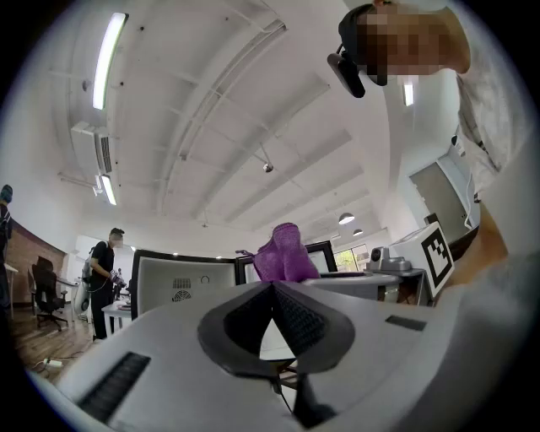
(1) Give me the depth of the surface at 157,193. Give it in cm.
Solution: It's about 312.9 centimeters away.
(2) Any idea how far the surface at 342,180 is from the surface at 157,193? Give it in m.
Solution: My estimate is 5.928 meters.
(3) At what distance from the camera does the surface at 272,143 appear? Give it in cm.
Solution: The surface at 272,143 sits about 266.7 centimeters away.
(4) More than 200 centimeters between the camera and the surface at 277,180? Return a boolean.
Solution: True
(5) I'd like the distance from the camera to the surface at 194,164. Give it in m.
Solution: I'd say 2.791 meters.
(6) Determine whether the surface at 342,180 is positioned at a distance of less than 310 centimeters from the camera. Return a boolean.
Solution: False
